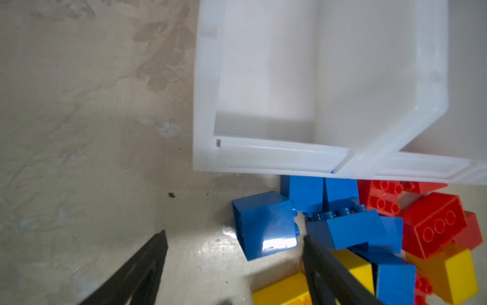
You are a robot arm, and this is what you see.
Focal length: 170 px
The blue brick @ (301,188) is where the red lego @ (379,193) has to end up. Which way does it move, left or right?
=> left
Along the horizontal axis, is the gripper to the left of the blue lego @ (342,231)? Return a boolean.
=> true
